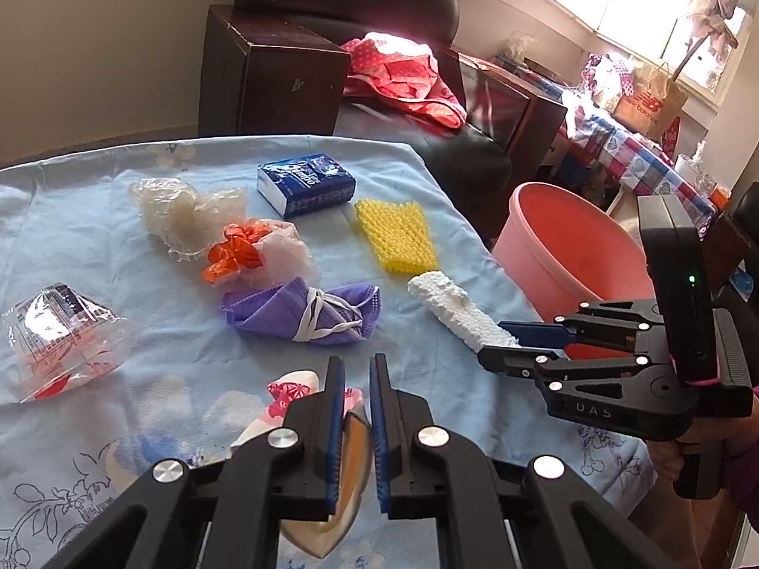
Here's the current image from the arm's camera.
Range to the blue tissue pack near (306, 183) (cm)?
I'd estimate 30.8 cm.
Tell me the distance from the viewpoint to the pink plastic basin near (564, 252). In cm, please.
Roughly 47.1 cm from the viewpoint.
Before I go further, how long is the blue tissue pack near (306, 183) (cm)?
It's 8.1 cm long.
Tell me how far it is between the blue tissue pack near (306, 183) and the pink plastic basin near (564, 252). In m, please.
Estimated: 0.377 m.
